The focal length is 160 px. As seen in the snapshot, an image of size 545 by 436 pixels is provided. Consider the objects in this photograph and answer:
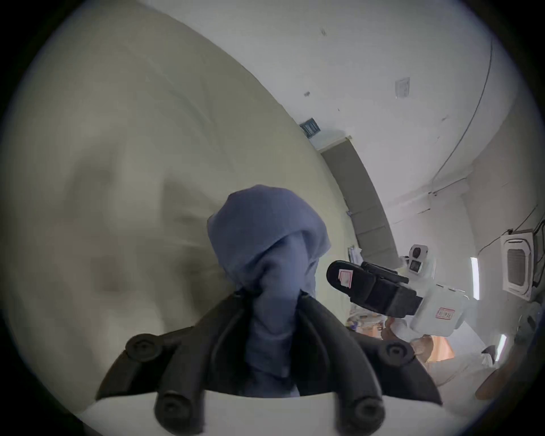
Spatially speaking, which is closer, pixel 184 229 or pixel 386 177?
pixel 184 229

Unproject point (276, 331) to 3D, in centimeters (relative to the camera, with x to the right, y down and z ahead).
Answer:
(0.2, 5.9, 7.1)

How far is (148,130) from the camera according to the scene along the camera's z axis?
0.383ft

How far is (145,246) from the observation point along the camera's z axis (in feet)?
0.31

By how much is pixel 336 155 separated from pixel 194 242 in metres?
1.41

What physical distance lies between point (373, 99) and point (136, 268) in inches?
60.47

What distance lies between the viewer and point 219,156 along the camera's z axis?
203mm

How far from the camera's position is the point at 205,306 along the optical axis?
119 mm

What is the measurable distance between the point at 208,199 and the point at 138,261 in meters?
0.10

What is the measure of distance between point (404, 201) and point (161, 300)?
18.017 ft

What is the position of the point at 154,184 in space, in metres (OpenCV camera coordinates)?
(-0.104, -0.031, 0.115)

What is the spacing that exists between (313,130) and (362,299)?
1.32 m

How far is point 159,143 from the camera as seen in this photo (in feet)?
0.41

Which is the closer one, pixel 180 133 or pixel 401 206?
pixel 180 133

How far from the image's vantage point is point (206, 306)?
0.393 ft

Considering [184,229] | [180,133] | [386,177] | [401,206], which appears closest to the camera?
[184,229]

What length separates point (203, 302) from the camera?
0.390 feet

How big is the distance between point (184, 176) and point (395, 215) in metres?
5.69

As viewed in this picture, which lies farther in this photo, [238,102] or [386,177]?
[386,177]

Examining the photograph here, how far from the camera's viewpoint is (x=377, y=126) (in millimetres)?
1172

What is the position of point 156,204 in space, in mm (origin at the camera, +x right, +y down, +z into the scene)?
(-98, -12, 112)

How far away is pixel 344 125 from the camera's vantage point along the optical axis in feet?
3.77

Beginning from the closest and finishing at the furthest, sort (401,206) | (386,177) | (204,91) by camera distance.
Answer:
(204,91) < (386,177) < (401,206)
